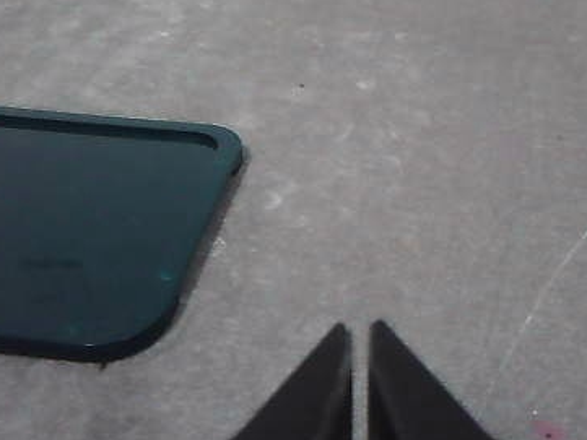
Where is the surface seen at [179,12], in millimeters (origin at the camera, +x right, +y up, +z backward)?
(-86, 157, -553)

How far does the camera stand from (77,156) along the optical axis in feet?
1.251

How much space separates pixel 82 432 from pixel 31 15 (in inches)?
15.03

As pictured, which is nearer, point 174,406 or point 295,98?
point 174,406

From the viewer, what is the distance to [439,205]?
1.165 ft

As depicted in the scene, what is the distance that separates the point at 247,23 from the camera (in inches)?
21.17

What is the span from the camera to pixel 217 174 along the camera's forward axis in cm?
36.5

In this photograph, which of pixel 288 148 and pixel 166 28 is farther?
pixel 166 28

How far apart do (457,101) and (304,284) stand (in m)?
0.194

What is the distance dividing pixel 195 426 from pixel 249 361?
3.2cm

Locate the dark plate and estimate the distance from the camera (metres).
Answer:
(4, 224), 0.336 metres

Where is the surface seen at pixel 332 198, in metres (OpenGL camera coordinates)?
(0.019, 0.010, -0.359)

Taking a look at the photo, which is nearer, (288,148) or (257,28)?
(288,148)

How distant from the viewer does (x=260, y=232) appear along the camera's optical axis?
337 mm

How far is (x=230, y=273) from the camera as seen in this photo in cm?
31.4

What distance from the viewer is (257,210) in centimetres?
35.1

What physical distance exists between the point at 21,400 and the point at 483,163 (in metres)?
0.246

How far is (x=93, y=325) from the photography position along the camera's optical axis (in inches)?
11.18
